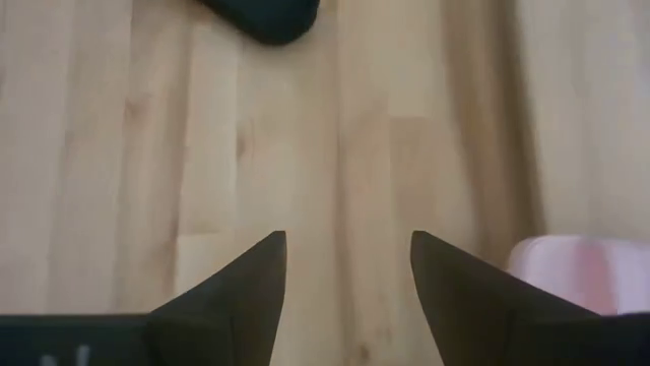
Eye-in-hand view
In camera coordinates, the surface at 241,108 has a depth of 29.1 cm.
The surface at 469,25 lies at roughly 34.2 cm from the camera.
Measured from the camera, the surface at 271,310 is 8.4 cm away.
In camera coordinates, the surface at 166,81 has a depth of 28.5 cm.
